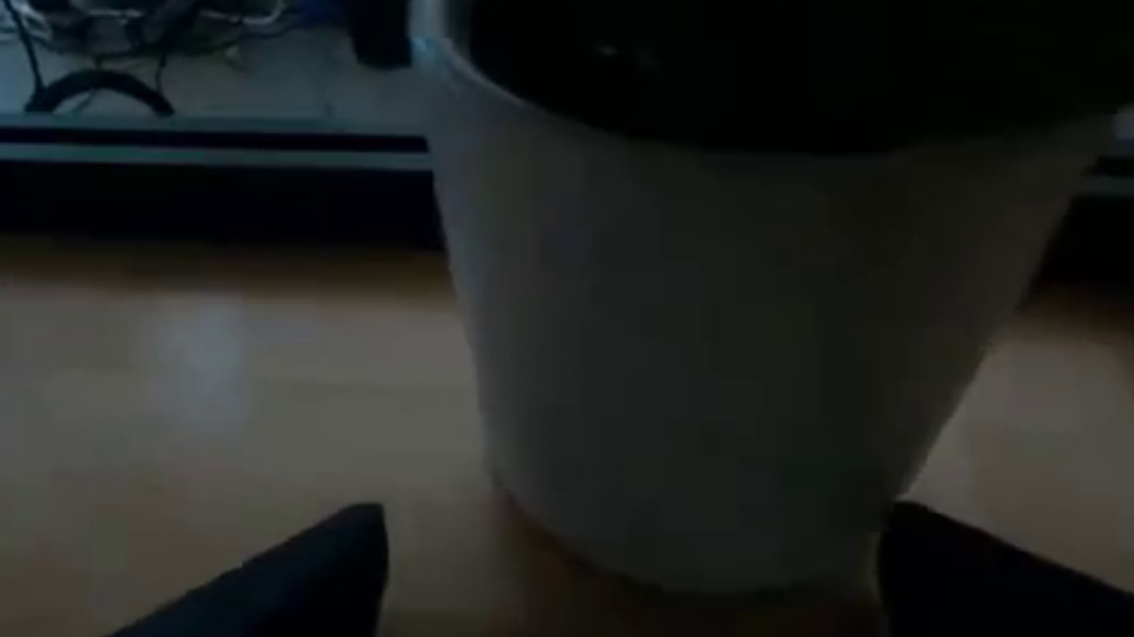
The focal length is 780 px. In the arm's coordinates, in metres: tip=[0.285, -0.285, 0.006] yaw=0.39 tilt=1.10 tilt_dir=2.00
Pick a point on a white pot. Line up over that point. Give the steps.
White pot: at (761, 295)
Going straight down, the gripper lands at: (626, 522)
Error right in the image ≈ 0.013 m
Error up in the image ≈ -0.006 m (as if seen from straight overhead; perspective puts the point's pixel above the landing spot)
Image right, in the arm's axes = (cos(yaw), sin(yaw)) = (cos(0.39), sin(0.39)) = (0.925, 0.380)
Image up, in the arm's axes = (-sin(yaw), cos(yaw)) = (-0.380, 0.925)
Move = error right · image right + error up · image up = 0.013 · (0.925, 0.380) + (-0.006) · (-0.380, 0.925) = (0.014, -0.001) m
New position = tip + move = (0.285, -0.285) + (0.014, -0.001) = (0.299, -0.286) m
Distance to move = √(0.014² + (-0.001)²) = 0.014 m
Lined up already (within 0.02 m)? 0.014 < 0.02, so yes
